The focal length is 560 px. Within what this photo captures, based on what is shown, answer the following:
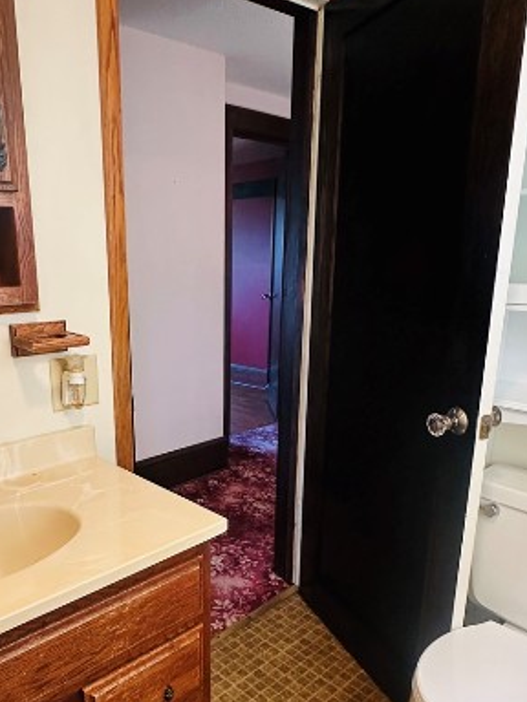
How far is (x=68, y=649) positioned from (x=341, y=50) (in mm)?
1812

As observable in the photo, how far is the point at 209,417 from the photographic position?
11.1 feet

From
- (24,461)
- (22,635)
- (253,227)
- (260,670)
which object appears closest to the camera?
(22,635)

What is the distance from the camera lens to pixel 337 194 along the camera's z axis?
1920mm

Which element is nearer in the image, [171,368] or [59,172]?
[59,172]

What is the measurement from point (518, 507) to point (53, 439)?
1.20 m

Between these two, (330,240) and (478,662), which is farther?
(330,240)

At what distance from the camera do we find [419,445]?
1.56 metres

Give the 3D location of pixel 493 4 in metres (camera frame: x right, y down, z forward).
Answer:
(0.46, -0.70, 1.35)

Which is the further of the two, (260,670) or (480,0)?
(260,670)

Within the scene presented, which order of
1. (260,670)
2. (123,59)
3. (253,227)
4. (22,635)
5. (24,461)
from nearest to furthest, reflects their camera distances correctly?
(22,635) → (24,461) → (260,670) → (123,59) → (253,227)

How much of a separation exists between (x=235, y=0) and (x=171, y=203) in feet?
3.00

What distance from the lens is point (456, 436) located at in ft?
4.66

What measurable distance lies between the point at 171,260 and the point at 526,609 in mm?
2234

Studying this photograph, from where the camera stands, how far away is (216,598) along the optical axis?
215cm

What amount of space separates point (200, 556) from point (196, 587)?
0.21 feet

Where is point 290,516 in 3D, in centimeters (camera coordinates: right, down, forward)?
(9, 68, 222)

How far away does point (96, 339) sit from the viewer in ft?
4.56

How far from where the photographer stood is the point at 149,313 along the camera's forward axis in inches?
116

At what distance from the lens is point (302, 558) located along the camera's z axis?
2.18m

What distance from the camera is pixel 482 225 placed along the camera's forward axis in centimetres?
136

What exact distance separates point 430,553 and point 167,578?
809 mm

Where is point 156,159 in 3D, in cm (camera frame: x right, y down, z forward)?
(-56, -92, 288)
